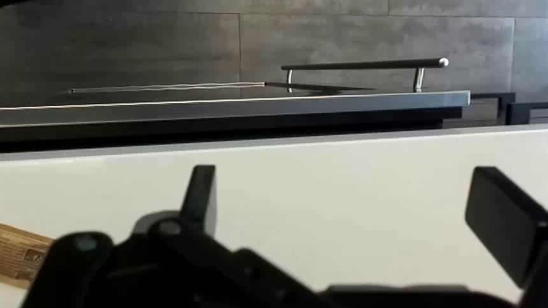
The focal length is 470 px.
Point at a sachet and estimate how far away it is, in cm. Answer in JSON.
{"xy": [9, 256], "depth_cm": 40.0}
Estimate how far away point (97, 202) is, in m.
0.422
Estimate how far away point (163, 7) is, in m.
1.285
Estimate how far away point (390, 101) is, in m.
0.581
